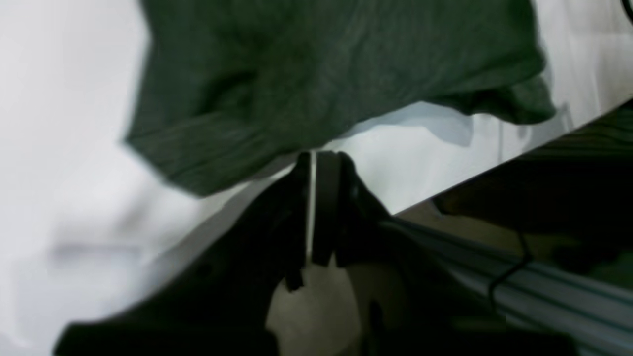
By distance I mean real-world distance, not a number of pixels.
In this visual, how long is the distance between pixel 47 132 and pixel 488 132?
263 millimetres

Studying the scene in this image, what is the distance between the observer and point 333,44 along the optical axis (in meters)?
0.131

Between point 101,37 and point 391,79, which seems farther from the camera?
point 391,79

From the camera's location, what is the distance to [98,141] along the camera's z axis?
10.5cm

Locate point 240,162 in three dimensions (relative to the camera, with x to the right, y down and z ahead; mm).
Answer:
(-37, -8, 123)

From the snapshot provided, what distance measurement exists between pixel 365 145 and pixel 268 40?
0.077 metres

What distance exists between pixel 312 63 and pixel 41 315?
0.157 metres

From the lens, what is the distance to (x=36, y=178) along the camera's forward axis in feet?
0.325

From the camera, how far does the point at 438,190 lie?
199mm

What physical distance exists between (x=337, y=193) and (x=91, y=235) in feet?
0.338

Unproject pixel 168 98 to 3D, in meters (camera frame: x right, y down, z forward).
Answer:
(-0.064, -0.034, 0.112)

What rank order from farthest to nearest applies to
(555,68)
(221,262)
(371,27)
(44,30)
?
1. (555,68)
2. (371,27)
3. (44,30)
4. (221,262)

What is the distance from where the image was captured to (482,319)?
5.3cm

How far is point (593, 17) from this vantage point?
0.259m

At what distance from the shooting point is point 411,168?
183 millimetres

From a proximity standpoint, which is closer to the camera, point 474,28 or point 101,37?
point 101,37

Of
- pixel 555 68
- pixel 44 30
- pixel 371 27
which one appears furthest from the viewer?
pixel 555 68

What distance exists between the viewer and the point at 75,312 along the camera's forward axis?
0.369 feet

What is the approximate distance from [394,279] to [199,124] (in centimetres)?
10.0

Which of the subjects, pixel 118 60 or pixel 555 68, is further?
pixel 555 68

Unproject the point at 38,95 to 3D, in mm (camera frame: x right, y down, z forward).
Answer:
(-103, -31, 95)

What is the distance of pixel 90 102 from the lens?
102 millimetres
